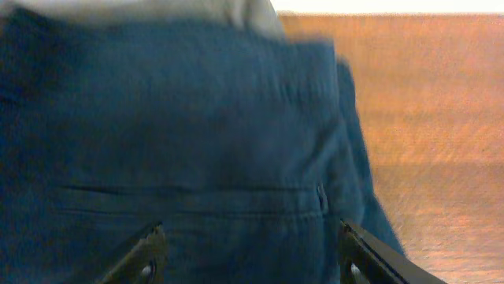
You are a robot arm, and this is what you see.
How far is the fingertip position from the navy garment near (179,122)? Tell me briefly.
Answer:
Looks like 11.8 centimeters.
